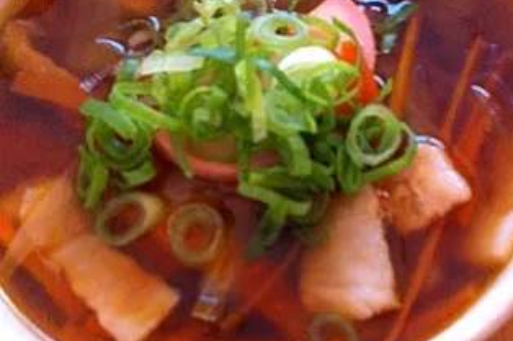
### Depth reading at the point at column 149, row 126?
12.9 inches

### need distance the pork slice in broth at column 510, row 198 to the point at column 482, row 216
0.3 inches

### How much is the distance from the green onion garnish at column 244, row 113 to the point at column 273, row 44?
0.7 inches

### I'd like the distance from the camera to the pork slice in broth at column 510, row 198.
13.1 inches

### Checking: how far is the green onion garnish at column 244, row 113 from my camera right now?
12.5 inches

